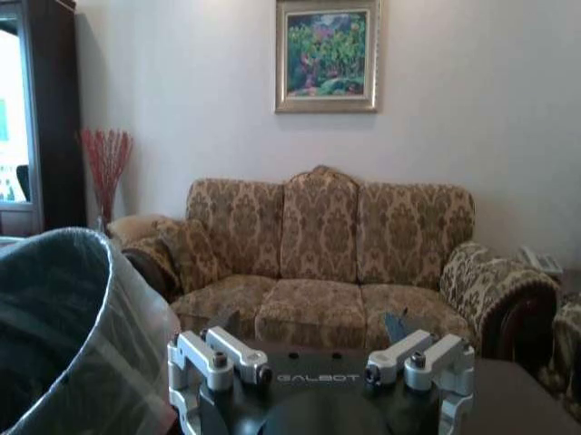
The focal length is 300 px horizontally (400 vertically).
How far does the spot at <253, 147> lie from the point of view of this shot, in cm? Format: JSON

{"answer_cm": 247.4}

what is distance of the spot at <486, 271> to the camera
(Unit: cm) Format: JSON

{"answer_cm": 149.0}

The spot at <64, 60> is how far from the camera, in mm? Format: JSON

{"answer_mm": 2521}

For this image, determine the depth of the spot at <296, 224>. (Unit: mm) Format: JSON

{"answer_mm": 2136}

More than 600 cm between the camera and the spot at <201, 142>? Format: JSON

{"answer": false}

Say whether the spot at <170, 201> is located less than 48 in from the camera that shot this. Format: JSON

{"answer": false}

